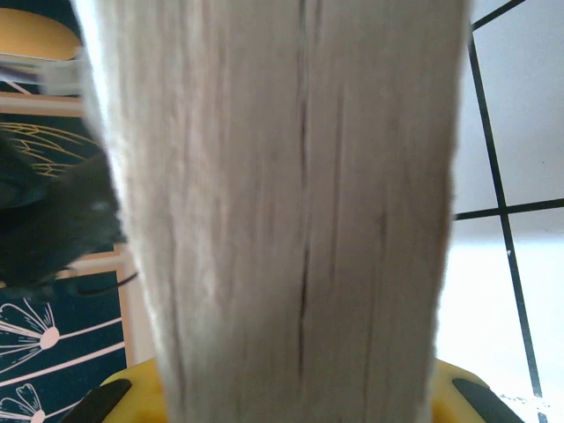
Measured from the camera, the farther of pixel [33, 316] and pixel [399, 269] is pixel [33, 316].
The depth of pixel [72, 318] exceeds that of pixel [83, 251] by 0.48m.
Pixel [137, 168] is at a depth of 0.05m.
Pixel [433, 19] has a depth from the camera of 0.05m.
Relative to the camera, pixel [109, 30] sits at a depth of 0.05m.
